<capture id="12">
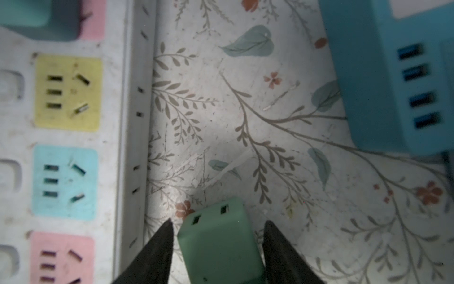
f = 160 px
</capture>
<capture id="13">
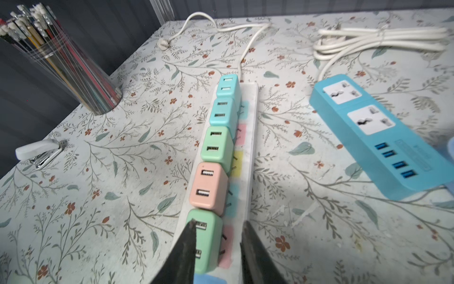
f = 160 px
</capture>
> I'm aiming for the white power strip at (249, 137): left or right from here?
Right
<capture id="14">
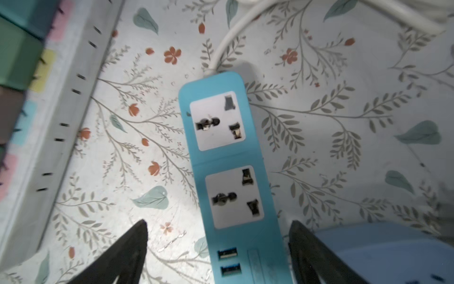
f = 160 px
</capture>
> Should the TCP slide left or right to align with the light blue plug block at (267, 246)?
Right
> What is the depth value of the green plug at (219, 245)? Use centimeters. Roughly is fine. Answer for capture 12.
8 cm
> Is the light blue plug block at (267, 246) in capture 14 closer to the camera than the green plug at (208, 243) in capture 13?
Yes
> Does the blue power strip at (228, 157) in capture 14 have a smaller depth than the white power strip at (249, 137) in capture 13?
Yes
